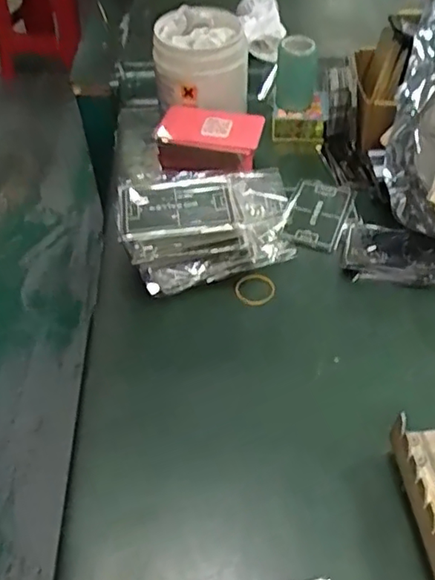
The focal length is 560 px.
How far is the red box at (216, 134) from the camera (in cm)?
53.7
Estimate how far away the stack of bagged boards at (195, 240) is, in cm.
46.7
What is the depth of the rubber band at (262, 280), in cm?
46.9
